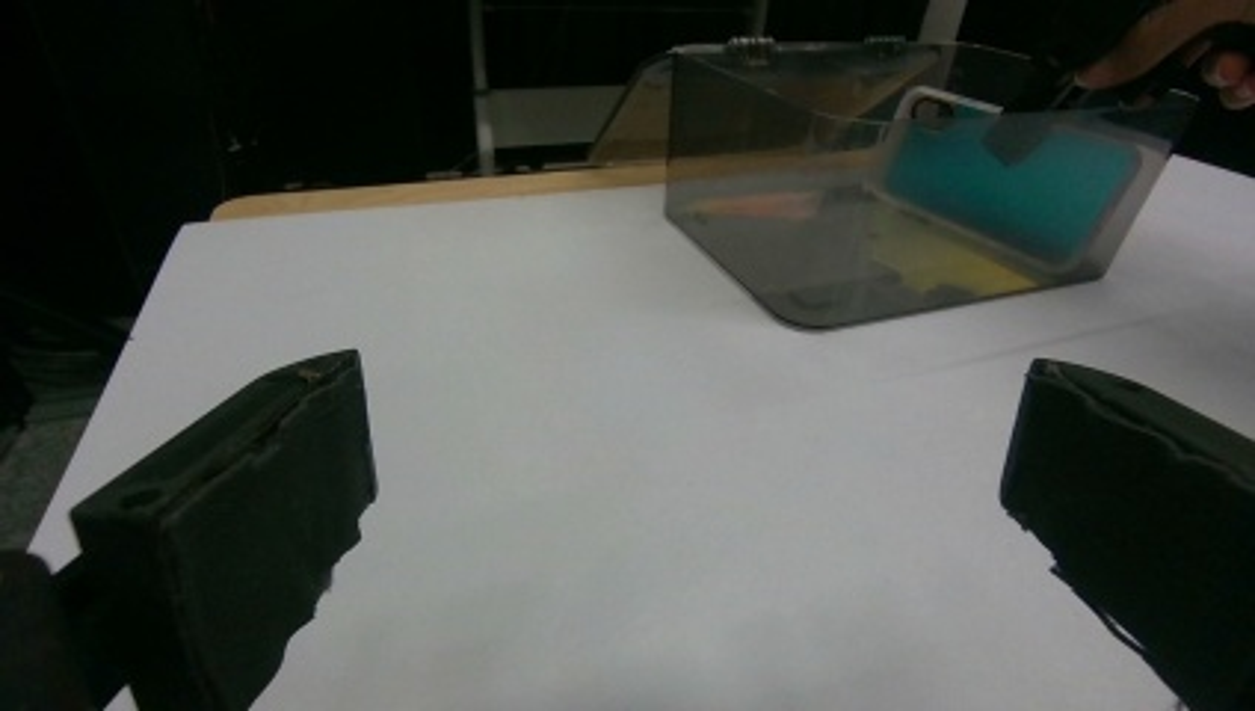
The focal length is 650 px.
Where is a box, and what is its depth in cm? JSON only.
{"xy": [886, 199], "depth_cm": 27.5}
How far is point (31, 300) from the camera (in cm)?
112.0
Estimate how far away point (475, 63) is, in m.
1.569
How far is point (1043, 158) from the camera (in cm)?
29.6
